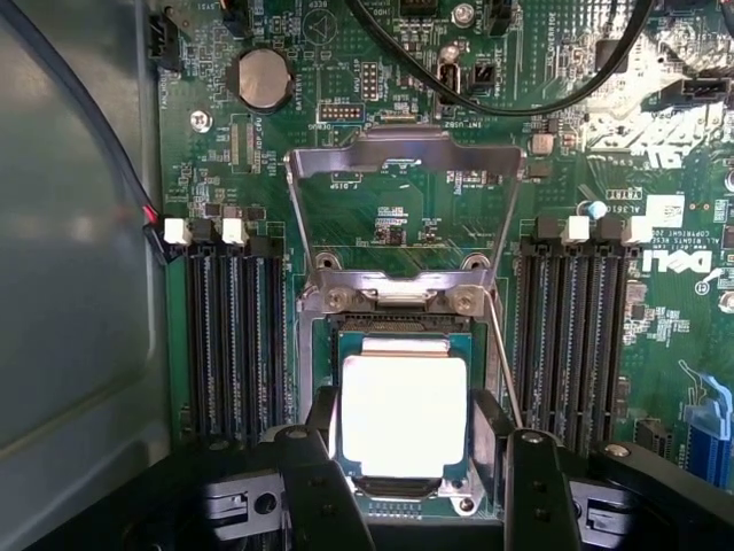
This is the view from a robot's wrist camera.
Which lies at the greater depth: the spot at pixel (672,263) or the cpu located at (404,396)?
the spot at pixel (672,263)
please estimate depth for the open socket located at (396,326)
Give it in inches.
about 6.4 inches
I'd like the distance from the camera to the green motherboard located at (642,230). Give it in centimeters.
about 14.6 centimeters
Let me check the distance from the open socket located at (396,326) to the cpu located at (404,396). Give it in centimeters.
about 2.9 centimeters
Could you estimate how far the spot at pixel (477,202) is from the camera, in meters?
about 0.166 meters
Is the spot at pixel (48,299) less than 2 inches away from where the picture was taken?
no
